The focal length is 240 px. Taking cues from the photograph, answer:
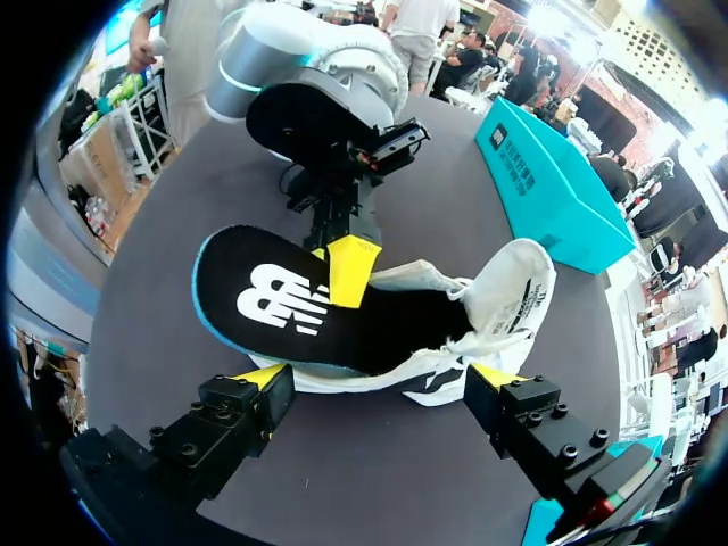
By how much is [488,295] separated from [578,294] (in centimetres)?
37.4

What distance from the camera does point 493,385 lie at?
3.13 inches

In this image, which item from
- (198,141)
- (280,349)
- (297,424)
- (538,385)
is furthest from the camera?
(198,141)

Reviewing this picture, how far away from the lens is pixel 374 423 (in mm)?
201

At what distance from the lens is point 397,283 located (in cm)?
16.0

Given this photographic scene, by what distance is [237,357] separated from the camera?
7.77 inches

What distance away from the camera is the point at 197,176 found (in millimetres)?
277

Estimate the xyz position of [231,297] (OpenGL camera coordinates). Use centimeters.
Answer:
(-6.3, -0.7, -8.8)

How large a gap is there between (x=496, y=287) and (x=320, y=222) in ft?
0.415

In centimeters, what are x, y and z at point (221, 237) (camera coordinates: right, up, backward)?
(-7.2, 1.9, -9.0)

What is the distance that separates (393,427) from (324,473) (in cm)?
8.4

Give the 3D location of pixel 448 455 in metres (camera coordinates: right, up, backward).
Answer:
(0.072, -0.187, -0.197)

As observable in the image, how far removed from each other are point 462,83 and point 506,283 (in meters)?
3.047

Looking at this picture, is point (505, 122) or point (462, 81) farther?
point (462, 81)

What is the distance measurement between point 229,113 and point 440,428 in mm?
441

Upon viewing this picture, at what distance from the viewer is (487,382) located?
83 millimetres

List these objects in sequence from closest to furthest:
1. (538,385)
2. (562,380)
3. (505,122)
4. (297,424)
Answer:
(538,385) → (297,424) → (562,380) → (505,122)

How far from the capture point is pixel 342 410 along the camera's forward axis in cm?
20.1

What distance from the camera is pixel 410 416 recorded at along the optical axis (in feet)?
0.691

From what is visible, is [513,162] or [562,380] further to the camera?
[513,162]

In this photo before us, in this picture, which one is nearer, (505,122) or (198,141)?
(198,141)

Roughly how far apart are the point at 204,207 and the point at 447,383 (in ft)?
1.202

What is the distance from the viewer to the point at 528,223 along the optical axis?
0.330 meters
